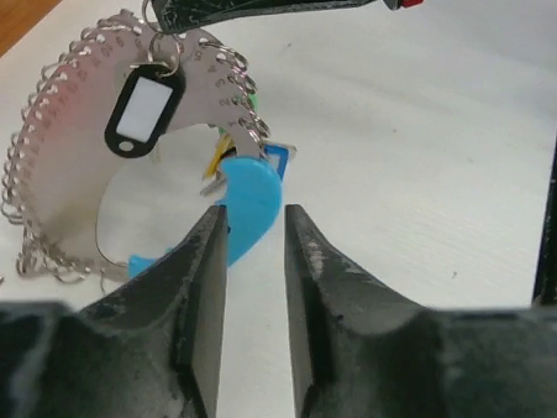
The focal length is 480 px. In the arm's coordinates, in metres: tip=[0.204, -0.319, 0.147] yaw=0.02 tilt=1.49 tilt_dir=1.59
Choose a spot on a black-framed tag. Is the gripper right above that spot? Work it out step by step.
Black-framed tag: at (151, 94)
Where the gripper would land: (254, 333)
Offset right in the image ~ -0.041 m
Offset up in the image ~ 0.061 m
Image right, in the arm's axes = (cos(yaw), sin(yaw)) = (cos(0.02), sin(0.02)) = (1.000, 0.020)
Image up, in the arm's axes = (-sin(yaw), cos(yaw)) = (-0.020, 1.000)
Move = offset right * image right + offset up * image up = -0.041 * (1.000, 0.020) + 0.061 * (-0.020, 1.000) = (-0.042, 0.060) m
Goal = tip + move = (0.204, -0.319) + (-0.042, 0.060) = (0.162, -0.259) m
Distance to move = sqrt((-0.042)**2 + 0.060**2) = 0.073 m
Lined up (within 0.02 m)? 0.073 >= 0.02, so no
